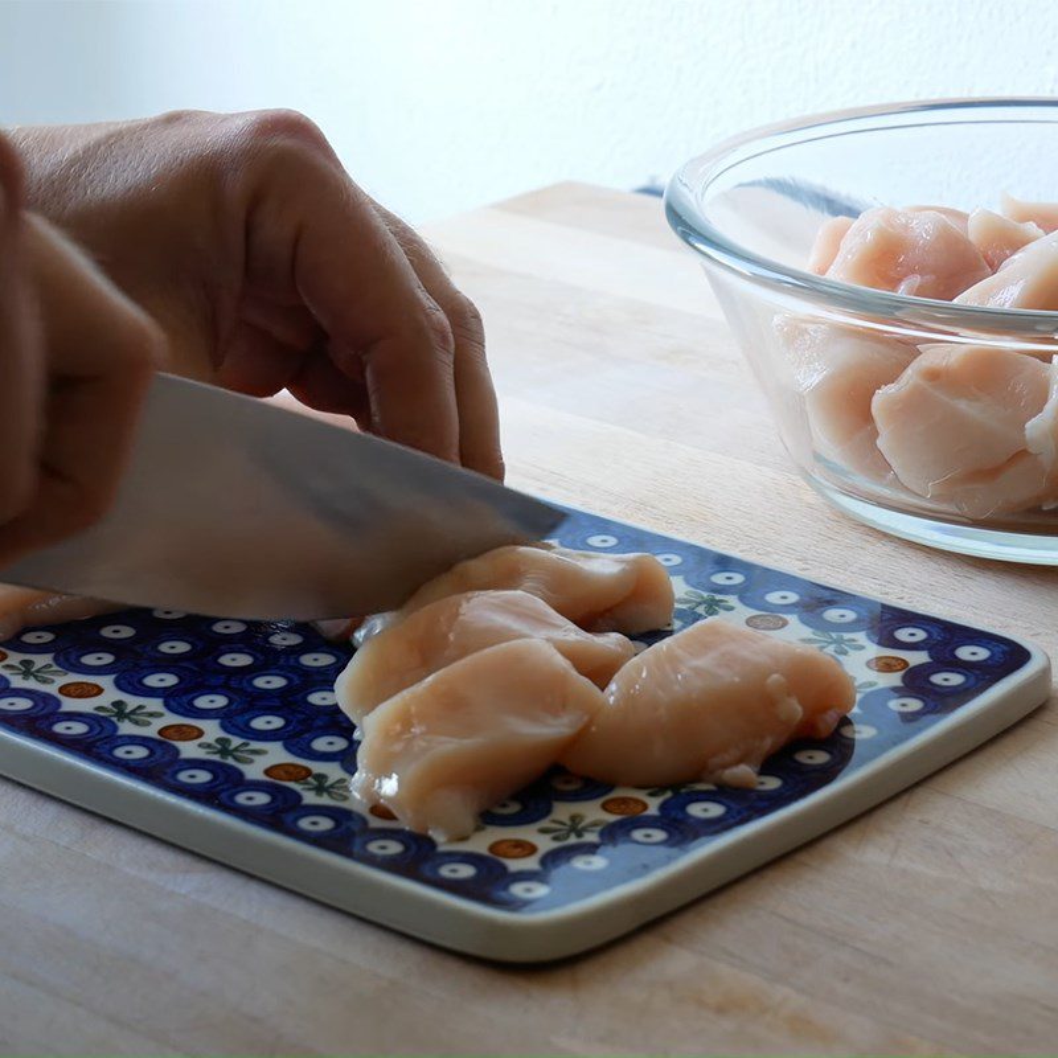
Measured across, the sliced chicken seen at column 710, row 709 comes to 3cm.
Measured along its longest side, the sliced chicken seen at column 710, row 709 is about 6cm.
